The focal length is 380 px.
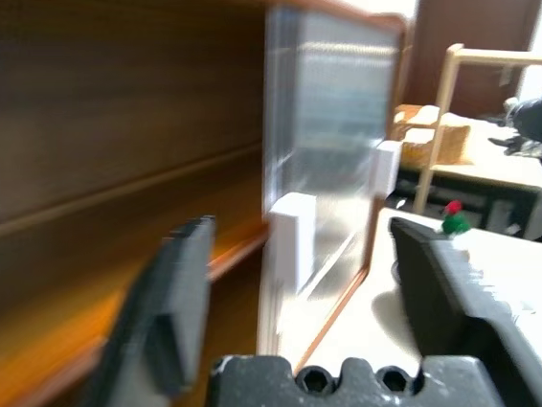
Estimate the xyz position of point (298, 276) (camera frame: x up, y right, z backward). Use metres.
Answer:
(-0.052, 0.020, -0.272)

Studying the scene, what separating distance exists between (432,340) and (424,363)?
0.073ft

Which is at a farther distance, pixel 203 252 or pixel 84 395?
pixel 203 252

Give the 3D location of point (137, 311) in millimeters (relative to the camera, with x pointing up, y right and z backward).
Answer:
(-22, -27, -77)

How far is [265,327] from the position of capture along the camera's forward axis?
28.8cm

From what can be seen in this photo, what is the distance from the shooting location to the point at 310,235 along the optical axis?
0.273 meters

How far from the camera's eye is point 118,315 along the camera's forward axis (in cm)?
7.7

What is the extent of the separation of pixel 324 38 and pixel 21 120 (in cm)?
21.4

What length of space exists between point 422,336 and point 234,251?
15.5cm

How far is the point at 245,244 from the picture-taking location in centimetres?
24.2

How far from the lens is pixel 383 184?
0.451 metres

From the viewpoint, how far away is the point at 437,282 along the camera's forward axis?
8.3 cm

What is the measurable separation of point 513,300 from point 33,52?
21.37 inches

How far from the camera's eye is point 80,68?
0.938ft

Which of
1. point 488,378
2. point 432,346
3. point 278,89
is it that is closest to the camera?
point 488,378

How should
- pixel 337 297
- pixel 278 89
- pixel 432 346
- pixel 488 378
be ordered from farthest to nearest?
pixel 337 297 → pixel 278 89 → pixel 432 346 → pixel 488 378

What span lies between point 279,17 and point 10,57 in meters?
0.177

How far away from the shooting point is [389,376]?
6.5cm

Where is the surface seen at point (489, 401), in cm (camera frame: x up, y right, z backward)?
(-3.1, 3.4, -5.8)

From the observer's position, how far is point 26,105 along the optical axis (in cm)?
26.1

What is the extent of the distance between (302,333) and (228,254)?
0.539 ft

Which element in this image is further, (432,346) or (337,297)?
(337,297)

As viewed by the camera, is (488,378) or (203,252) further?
(203,252)
